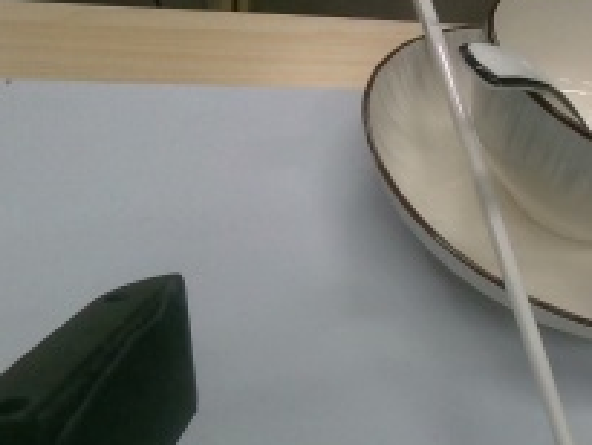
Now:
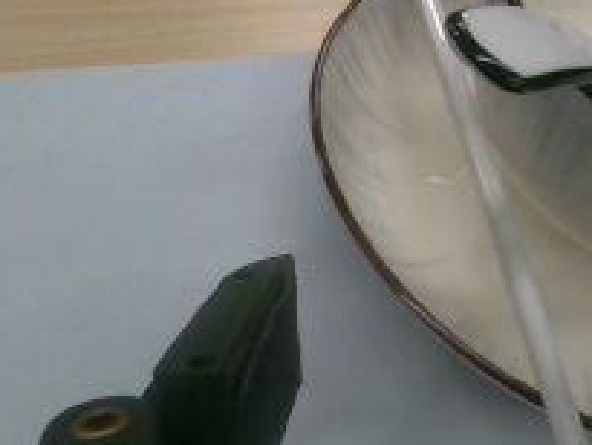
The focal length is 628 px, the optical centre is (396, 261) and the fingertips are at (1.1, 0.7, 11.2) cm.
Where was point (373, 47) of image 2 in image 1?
[402, 86]
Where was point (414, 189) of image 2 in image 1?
[427, 178]
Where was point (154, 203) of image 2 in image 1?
[244, 178]
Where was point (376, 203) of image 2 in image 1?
[404, 183]
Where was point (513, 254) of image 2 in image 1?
[490, 201]
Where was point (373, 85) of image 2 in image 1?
[401, 110]
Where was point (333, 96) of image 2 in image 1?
[376, 112]
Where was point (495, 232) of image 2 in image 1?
[479, 191]
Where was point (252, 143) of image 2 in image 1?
[313, 145]
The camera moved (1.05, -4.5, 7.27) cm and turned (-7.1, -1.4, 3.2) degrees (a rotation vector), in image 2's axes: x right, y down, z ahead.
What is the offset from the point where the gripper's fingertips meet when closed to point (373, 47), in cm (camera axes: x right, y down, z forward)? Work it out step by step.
Match in image 1: (402, 86)
Lens distortion: small
With the camera's turn undone = (402, 86) rotated by (7.1, 1.4, -3.2) degrees = (406, -2)
Parallax in y = -2 - 47 = -49 px
Pixels from centre = -2 - 261 = -263 px
Depth = (focal length * move down - pixels from centre * move ahead) / parallax = (628 * (-4.5) - (-263) * 7.27) / (-49) = (-2826 - (-1912.01)) / (-49) = -913.99 / (-49) = 18.7 cm
Right of the camera = (x - centre x) * depth / focal length = (373 - 396) * 18.7 / 628 = -0.7 cm
Down from the camera = (y - centre y) * depth / focal length = (47 - 261) * 18.7 / 628 = -6.4 cm
Offset = (right, down, depth) - fingertips = (-0.7, -6.4, 18.7) - (1.1, 0.7, 11.2) = (-1.8, -7.1, 7.5) cm
Would closing now pinch that exact spot? no
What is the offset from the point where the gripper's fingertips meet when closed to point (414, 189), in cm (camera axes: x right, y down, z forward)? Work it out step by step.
Match in image 1: (427, 178)
Lens distortion: small
With the camera's turn undone = (427, 178) rotated by (7.1, 1.4, -3.2) degrees = (436, 95)
Parallax in y = 95 - 189 = -94 px
Pixels from centre = 95 - 261 = -166 px
Depth = (focal length * move down - pixels from centre * move ahead) / parallax = (628 * (-4.5) - (-166) * 7.27) / (-94) = (-2826 - (-1206.82)) / (-94) = -1619.18 / (-94) = 17.2 cm
Right of the camera = (x - centre x) * depth / focal length = (414 - 396) * 17.2 / 628 = 0.5 cm
Down from the camera = (y - centre y) * depth / focal length = (189 - 261) * 17.2 / 628 = -2.0 cm
Offset = (right, down, depth) - fingertips = (0.5, -2.0, 17.2) - (1.1, 0.7, 11.2) = (-0.6, -2.7, 6.0) cm
Would closing now pinch that exact spot? no
